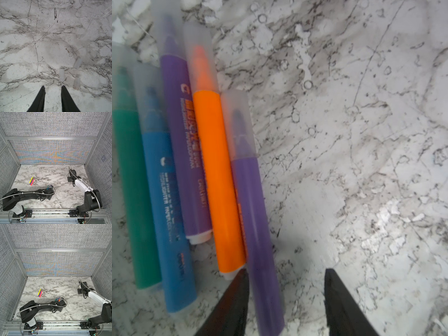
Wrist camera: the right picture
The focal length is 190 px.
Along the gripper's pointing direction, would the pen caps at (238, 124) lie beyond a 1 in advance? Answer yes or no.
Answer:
yes
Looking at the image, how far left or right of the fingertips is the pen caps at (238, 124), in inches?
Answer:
1 in to the left.
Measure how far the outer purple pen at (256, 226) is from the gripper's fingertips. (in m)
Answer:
approx 0.03 m
